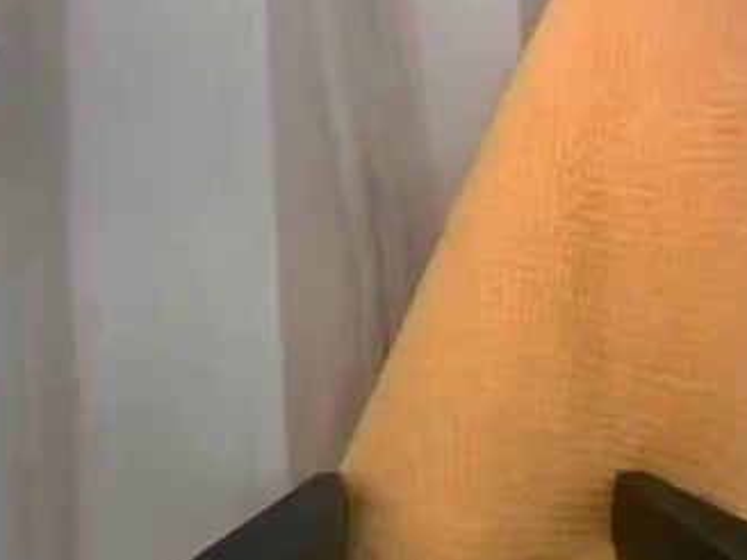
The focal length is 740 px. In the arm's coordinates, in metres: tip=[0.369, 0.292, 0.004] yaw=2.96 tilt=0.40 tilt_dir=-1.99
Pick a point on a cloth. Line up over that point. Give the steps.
Cloth: pixel (593, 349)
Going straight down, the gripper lands at: (474, 492)
Gap right in the picture ~ 0.019 m
Gap up in the picture ~ 0.023 m
Picture right, in the arm's axes = (cos(yaw), sin(yaw)) = (cos(2.96), sin(2.96)) = (-0.984, 0.181)
Picture up, in the arm's axes = (-sin(yaw), cos(yaw)) = (-0.181, -0.984)
Move = gap right * picture right + gap up * picture up = 0.019 * (-0.984, 0.181) + 0.023 * (-0.181, -0.984) = (-0.023, -0.019) m
Target = tip + move = (0.369, 0.292) + (-0.023, -0.019) = (0.346, 0.273) m
Length of the move = sqrt((-0.023)**2 + (-0.019)**2) = 0.030 m
Lined up already (within 0.02 m)? 0.030 >= 0.02, so no
